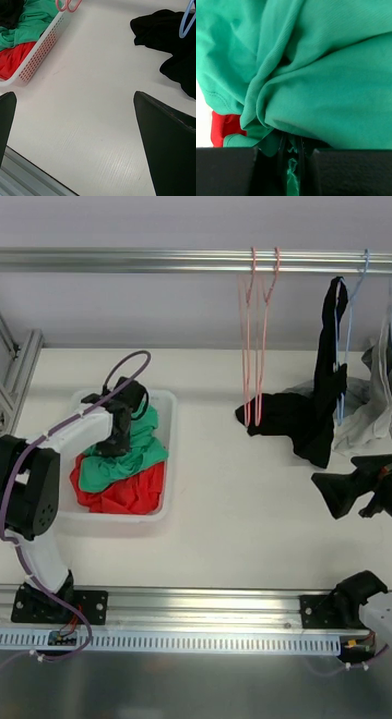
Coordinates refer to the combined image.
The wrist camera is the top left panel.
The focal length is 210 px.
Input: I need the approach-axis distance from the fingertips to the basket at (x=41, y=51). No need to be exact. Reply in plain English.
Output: In the pointing direction, the distance still to close between the jaws and the basket at (x=41, y=51) is 13 inches.
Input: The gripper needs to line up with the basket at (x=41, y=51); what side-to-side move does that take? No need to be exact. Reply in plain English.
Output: Relative to the jaws, the side-to-side position of the basket at (x=41, y=51) is 4 inches left.
